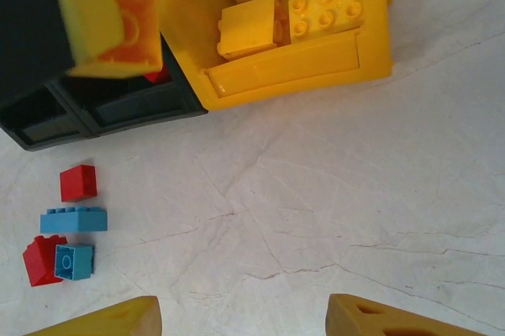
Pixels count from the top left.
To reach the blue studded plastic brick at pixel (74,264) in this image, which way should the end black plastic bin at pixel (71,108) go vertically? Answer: Down.
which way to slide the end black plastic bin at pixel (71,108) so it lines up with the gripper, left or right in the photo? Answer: Right.
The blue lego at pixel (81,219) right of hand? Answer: No.
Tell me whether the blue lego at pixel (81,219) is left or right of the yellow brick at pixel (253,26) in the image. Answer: Left.
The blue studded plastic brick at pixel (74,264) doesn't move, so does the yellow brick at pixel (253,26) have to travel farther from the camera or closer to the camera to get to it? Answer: Farther.
